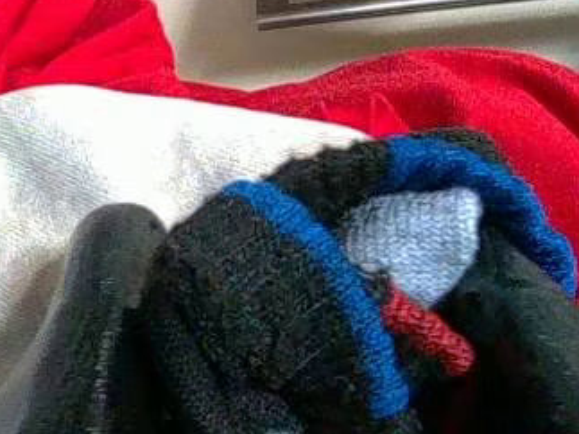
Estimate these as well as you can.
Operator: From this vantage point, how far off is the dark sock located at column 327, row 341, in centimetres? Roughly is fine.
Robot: 7 centimetres
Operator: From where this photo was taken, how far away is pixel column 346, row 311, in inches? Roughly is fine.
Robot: 3 inches
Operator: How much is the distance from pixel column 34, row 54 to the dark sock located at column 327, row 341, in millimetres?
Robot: 156 millimetres
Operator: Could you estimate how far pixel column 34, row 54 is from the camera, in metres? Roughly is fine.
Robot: 0.19 metres
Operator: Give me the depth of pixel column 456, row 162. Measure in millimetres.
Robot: 76 millimetres
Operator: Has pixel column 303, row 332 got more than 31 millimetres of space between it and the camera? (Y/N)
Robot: Y
